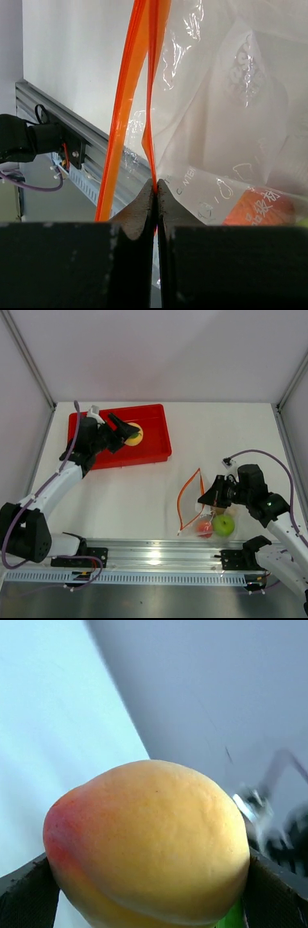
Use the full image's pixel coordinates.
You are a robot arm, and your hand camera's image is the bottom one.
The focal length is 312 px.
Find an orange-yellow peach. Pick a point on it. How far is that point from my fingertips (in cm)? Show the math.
Where the fingertips would meet: at (149, 850), depth ≈ 14.9 cm
Orange-yellow peach: at (148, 837), depth ≈ 10.1 cm
Ahead = object depth − fingertip depth = 10.1 − 14.9 = -4.8 cm
Right of the fingertips ≈ 0.0 cm
Down from the fingertips ≈ -1.0 cm
Total distance = √(ahead² + right² + down²) = √((-4.8)² + 0.0² + (-1.0)²) = 4.9 cm
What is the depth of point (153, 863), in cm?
9.9
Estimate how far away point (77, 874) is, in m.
0.108
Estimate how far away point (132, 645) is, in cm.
72.7
